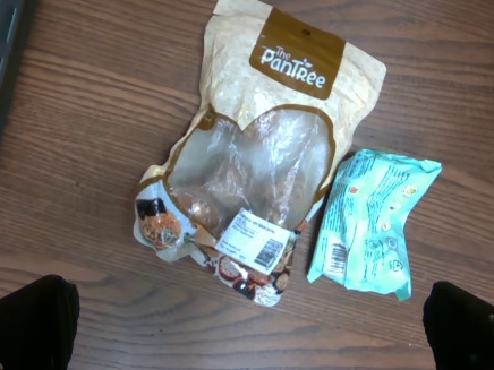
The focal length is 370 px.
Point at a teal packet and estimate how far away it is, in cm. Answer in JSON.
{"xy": [384, 181], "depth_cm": 28.6}
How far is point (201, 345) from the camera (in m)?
0.305
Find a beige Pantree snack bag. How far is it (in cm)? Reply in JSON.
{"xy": [228, 200], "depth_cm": 27.6}
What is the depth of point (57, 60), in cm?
29.9
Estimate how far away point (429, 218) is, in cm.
32.4
